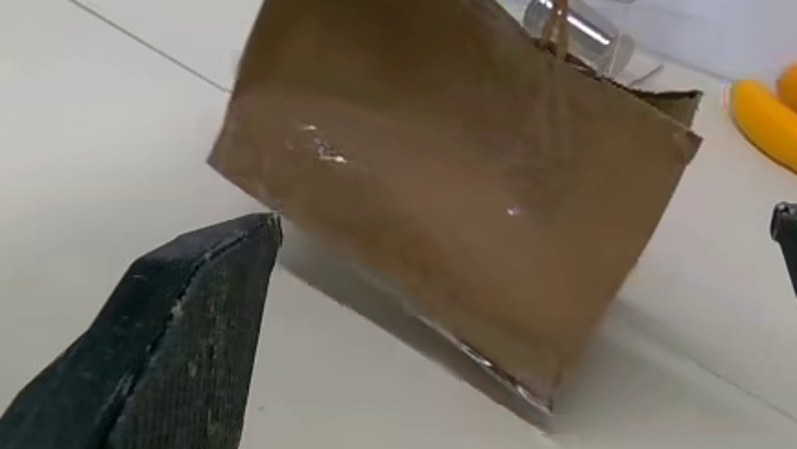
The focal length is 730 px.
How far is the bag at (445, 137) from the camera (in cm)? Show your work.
Physical size ≈ 18.2 cm
Opposite edges: (261, 16), (634, 262)
Apparent size = √((634 - 261)² + (262 - 16)²) = 447 px
Distance from the camera = focal length × physical size / apparent size = 730 × 18.2 / 447 = 29.7 cm
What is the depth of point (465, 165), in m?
0.297
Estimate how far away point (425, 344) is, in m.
0.346
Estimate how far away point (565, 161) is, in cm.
28.0
